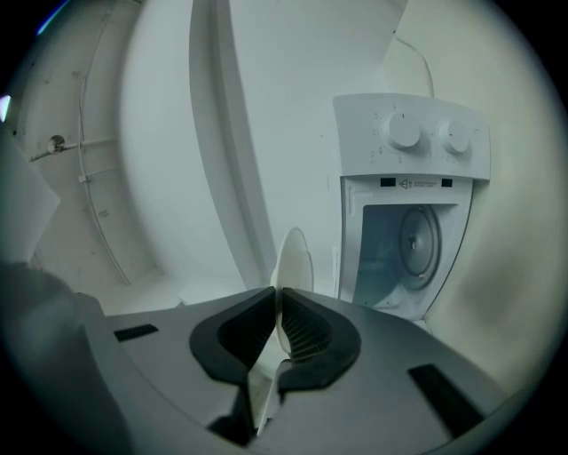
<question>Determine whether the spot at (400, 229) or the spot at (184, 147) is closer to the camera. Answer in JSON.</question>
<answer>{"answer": "spot at (400, 229)"}</answer>
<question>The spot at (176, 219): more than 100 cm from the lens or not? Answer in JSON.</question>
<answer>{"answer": false}</answer>
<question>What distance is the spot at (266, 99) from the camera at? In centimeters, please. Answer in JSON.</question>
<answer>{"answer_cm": 42.7}</answer>
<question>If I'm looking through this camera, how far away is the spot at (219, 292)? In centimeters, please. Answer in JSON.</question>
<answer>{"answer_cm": 81.1}</answer>
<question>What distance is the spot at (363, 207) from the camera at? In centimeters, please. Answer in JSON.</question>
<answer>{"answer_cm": 17.8}</answer>
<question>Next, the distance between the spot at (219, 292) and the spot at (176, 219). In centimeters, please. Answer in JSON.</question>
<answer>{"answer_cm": 55.4}</answer>
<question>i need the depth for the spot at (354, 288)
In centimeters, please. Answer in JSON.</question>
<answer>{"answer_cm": 23.6}</answer>
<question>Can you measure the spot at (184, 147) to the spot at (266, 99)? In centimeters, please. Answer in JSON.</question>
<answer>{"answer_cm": 40.1}</answer>
